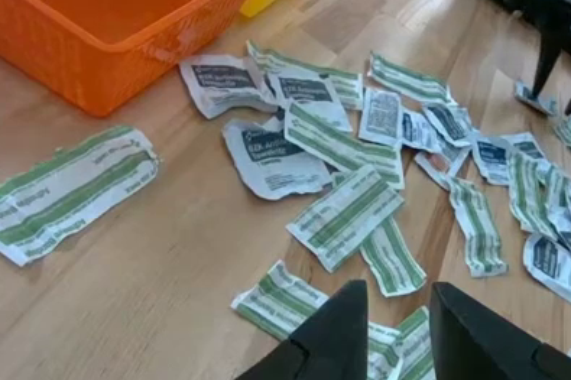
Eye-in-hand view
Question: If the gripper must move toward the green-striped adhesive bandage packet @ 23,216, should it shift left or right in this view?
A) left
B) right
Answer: A)

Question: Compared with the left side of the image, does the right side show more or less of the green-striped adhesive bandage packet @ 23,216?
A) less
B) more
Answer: A)

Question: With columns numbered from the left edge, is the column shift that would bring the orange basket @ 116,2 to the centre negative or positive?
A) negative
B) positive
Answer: B)

